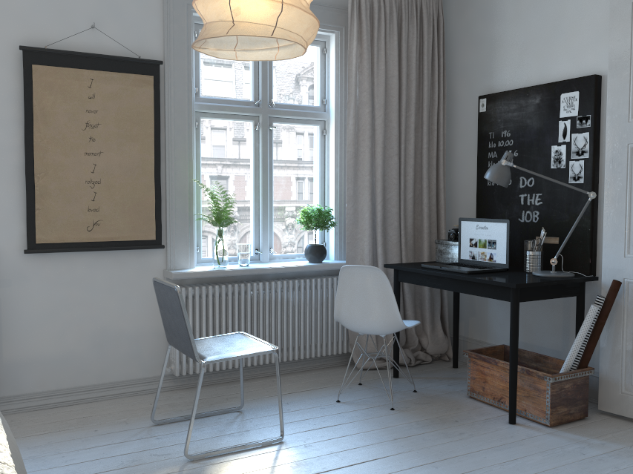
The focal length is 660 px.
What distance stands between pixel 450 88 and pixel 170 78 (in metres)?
2.09

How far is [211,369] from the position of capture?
412 cm

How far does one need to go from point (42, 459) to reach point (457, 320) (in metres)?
2.79

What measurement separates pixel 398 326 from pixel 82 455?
177cm

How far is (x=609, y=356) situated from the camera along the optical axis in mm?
3601

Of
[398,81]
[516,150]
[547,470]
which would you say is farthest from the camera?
[398,81]

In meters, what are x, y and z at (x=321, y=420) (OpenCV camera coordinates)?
(0.03, 0.99, 3.55)

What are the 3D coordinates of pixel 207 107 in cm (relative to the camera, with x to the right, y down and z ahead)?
(-70, -83, 425)

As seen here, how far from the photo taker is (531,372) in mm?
3499

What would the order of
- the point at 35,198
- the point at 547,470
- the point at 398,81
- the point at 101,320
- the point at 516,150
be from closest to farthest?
the point at 547,470 < the point at 35,198 < the point at 101,320 < the point at 516,150 < the point at 398,81

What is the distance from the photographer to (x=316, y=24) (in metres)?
1.71

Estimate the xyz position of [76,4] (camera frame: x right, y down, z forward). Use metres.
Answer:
(-1.37, -1.32, 3.75)

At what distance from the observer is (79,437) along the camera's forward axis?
3.29 m

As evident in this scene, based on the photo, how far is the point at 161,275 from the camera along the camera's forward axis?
13.4ft

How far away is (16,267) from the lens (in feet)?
12.1

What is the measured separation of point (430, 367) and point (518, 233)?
3.74 feet

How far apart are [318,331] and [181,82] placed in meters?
1.86

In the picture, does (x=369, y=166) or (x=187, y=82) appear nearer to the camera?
(x=187, y=82)

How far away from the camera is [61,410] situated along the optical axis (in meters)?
3.70

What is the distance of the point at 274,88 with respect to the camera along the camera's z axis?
4533mm

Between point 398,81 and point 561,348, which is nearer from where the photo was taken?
point 561,348

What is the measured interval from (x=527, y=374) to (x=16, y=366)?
2.83 meters

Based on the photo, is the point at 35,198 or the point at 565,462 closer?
the point at 565,462
